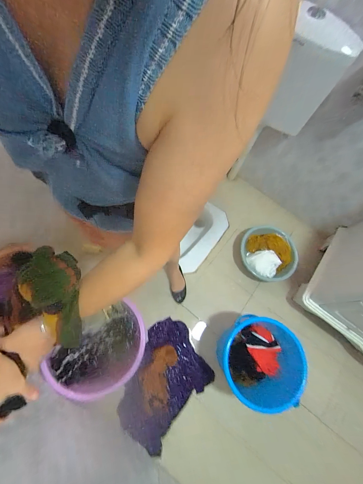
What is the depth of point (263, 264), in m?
1.17
